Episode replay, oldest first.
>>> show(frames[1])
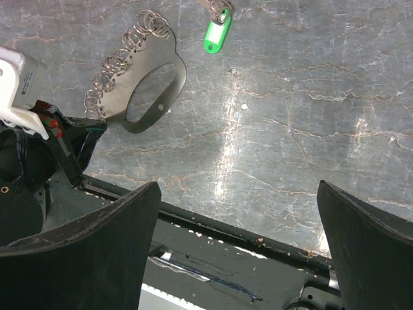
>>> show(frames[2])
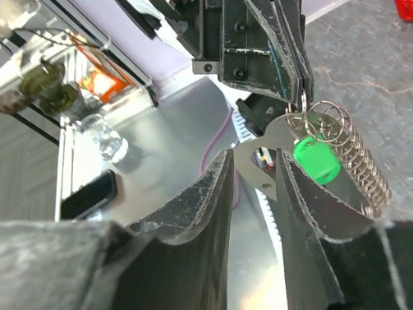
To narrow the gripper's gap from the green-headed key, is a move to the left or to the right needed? Right
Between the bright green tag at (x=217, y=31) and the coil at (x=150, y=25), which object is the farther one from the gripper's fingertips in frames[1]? The coil
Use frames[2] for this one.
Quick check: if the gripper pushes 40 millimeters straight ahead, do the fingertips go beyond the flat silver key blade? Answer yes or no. Yes
